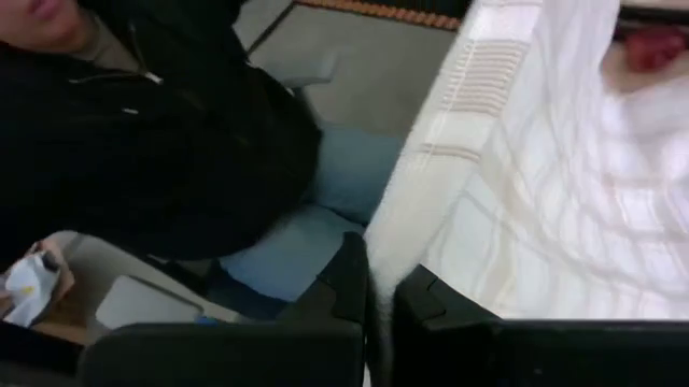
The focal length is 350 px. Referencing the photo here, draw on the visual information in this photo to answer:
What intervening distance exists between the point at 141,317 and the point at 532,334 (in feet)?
2.040

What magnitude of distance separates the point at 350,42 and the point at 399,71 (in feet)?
1.297

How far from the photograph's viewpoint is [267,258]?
589mm

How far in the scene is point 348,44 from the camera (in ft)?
6.321

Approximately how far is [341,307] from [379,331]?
24mm

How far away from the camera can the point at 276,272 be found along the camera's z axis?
23.18 inches

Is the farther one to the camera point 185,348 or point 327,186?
point 327,186

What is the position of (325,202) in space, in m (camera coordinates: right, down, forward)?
(-0.034, 0.017, 0.658)

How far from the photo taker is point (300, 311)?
0.202ft

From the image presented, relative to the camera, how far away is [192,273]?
64.0 cm

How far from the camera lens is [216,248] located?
0.543 meters

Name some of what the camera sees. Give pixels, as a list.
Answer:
- seated person [162,140]
- striped hem [401,237]

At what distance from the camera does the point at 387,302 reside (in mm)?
79

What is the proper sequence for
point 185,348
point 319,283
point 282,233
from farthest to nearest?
point 282,233, point 319,283, point 185,348

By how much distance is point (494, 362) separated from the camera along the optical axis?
3.8 cm

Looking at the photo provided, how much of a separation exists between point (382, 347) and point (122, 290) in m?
0.620

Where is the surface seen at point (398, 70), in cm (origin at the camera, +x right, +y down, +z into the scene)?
(27.2, -60.7, 172.1)

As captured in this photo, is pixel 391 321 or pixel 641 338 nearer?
pixel 641 338
